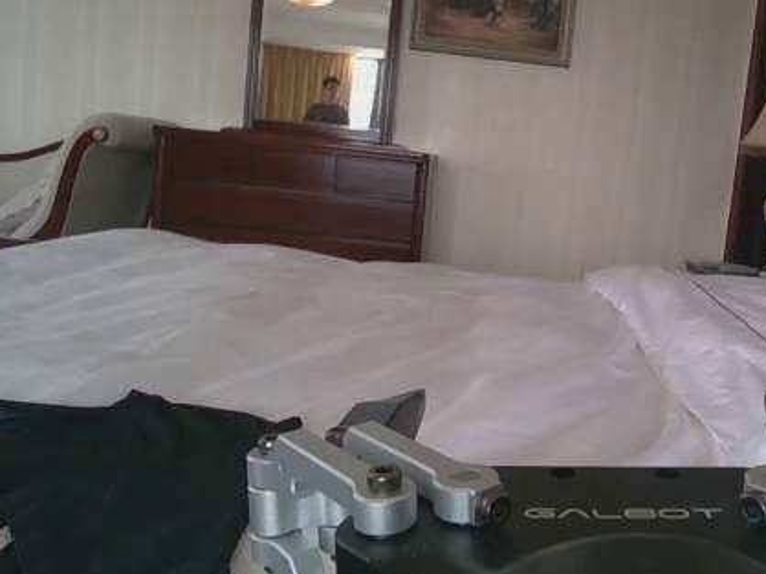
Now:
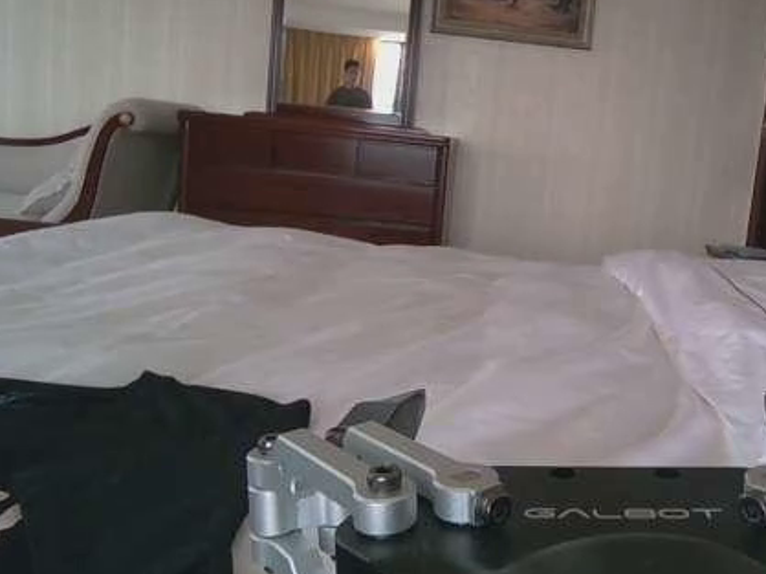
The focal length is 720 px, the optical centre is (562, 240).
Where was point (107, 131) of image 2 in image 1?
[79, 146]
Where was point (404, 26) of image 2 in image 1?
[382, 43]
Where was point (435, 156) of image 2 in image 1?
[414, 173]
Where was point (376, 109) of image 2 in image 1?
[354, 125]
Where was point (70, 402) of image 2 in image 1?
[56, 422]
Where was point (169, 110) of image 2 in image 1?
[144, 126]
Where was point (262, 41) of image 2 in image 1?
[240, 56]
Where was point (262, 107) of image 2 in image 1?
[239, 123]
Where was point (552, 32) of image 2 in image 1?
[531, 49]
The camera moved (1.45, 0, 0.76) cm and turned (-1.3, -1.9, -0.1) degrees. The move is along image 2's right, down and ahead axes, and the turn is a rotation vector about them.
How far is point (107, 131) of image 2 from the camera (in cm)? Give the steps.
Same point in image 1: (79, 146)
Lens distortion: small
Without the rotation = (79, 146) rotated by (1.3, 1.9, 0.1) degrees = (112, 131)
Disparity in x = 112 - 107 = 5 px, too small to triangulate
Depth ≈ 281.5 cm
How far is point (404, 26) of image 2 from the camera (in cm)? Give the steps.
Same point in image 1: (382, 43)
Lens distortion: small
Without the rotation = (382, 43) rotated by (1.3, 1.9, 0.1) degrees = (406, 27)
Disparity in x = 406 - 404 = 2 px, too small to triangulate
Depth ≈ 353.7 cm
